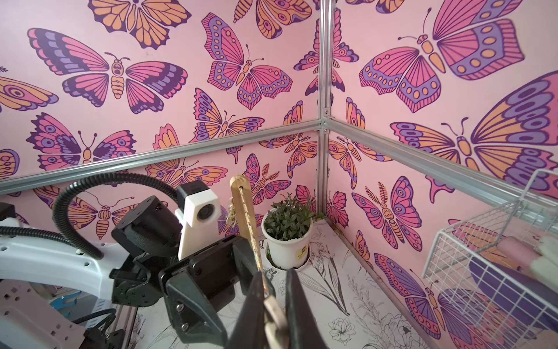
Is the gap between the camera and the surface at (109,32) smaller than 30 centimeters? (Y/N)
N
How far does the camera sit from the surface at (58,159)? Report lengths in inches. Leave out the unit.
20.8
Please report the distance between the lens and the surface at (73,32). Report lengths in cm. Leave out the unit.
45.0
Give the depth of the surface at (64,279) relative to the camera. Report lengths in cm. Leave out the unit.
27.0
